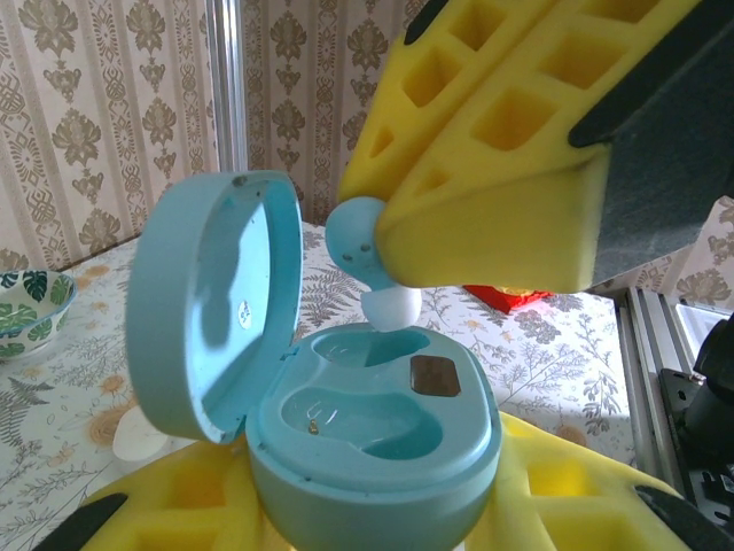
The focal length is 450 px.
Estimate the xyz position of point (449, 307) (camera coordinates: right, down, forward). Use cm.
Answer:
(10.5, 4.1, 60.0)

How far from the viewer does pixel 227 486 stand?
0.204ft

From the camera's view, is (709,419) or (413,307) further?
(709,419)

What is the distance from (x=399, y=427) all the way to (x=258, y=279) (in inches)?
1.80

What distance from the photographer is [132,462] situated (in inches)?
13.05

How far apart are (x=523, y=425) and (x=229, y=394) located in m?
0.052

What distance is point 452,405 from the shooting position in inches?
2.74

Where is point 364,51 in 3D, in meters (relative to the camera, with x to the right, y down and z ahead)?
(-0.011, -0.351, 0.693)

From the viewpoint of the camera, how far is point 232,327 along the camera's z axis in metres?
0.084

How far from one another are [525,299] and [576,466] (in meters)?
0.569

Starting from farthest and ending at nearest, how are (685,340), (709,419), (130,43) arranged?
1. (130,43)
2. (685,340)
3. (709,419)

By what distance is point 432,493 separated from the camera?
0.178 feet

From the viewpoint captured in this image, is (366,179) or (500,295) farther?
(500,295)

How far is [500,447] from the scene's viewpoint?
6.4 cm

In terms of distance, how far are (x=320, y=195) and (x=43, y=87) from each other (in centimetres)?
43.4

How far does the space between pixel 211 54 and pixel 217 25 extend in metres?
0.047

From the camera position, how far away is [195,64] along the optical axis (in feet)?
2.417

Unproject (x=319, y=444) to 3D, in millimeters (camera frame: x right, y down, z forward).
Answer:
(-7, 22, 59)

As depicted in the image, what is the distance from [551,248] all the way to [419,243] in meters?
0.021

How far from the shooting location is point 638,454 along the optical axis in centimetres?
40.7

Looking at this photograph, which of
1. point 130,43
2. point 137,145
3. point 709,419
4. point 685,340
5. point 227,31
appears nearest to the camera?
point 709,419

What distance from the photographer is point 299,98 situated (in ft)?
2.522

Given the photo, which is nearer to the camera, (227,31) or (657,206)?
(657,206)
